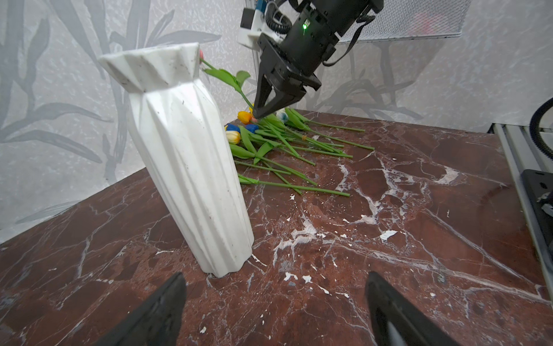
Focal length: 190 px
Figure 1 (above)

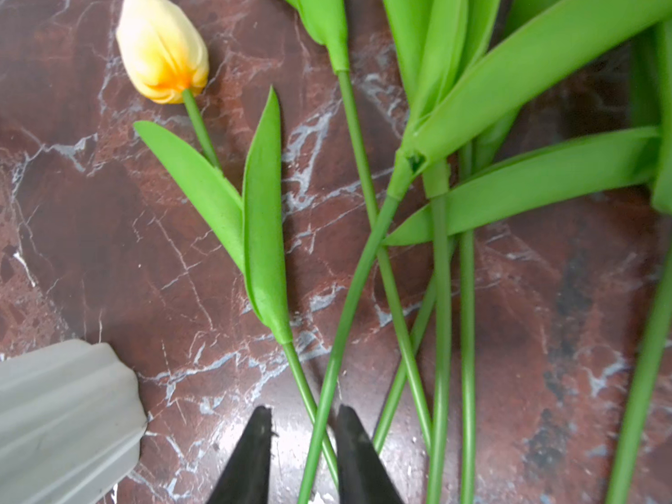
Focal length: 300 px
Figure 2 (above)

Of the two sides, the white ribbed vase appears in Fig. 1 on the left.
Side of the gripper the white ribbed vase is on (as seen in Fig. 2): left
